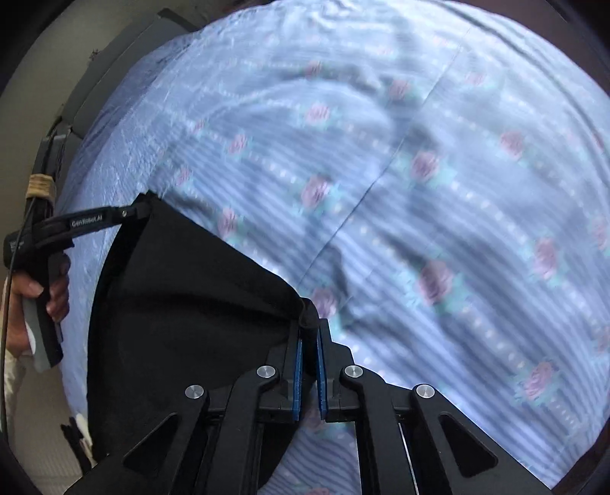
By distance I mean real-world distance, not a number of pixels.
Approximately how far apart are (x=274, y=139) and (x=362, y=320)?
141 millimetres

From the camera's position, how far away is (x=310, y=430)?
0.371 ft

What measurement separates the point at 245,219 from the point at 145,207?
13.3 centimetres

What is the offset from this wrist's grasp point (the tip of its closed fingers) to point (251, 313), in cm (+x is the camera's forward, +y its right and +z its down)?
(0.2, -3.3, -0.7)

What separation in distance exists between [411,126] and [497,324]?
0.126 metres

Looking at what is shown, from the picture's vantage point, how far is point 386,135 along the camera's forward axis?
0.417 feet

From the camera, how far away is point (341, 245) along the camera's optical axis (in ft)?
0.415

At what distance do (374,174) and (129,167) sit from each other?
38.3 cm

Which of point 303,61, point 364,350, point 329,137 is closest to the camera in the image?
point 364,350

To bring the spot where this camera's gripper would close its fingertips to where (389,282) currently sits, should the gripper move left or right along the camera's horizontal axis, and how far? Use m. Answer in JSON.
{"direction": "right", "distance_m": 0.040}

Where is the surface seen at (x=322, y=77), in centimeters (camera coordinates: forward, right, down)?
(15.8, 1.2, -16.2)

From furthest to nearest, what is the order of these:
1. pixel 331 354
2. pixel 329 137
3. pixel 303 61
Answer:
1. pixel 303 61
2. pixel 329 137
3. pixel 331 354

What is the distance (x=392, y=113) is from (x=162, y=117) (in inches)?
14.08

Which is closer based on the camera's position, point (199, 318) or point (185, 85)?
point (199, 318)

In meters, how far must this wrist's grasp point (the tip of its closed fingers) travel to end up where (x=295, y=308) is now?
0.016

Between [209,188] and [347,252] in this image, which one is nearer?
[347,252]

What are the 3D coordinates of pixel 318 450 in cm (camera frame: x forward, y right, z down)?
(10.9, 0.6, 11.3)

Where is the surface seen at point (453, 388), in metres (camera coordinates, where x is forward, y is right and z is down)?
(0.090, 0.074, 0.064)

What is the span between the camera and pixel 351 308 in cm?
11.9

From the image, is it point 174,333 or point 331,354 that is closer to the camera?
point 331,354

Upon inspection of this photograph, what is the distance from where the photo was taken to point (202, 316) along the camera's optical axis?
14.5 centimetres

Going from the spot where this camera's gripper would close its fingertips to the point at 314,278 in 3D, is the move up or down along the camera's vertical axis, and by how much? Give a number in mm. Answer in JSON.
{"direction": "up", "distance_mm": 28}

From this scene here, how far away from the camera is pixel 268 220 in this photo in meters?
0.147

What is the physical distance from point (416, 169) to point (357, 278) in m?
0.071

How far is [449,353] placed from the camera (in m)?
0.095

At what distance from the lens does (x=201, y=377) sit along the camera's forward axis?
0.442 feet

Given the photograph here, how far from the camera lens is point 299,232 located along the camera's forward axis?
0.138m
